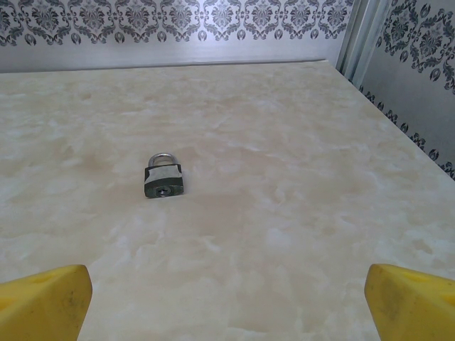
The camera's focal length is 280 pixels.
Is the small dark-grey padlock @ column 164, row 182 on the left or right of the gripper as seen in the photo? left
With 20 centimetres more along my pointing direction, would I still be short of the small dark-grey padlock @ column 164, row 182? no
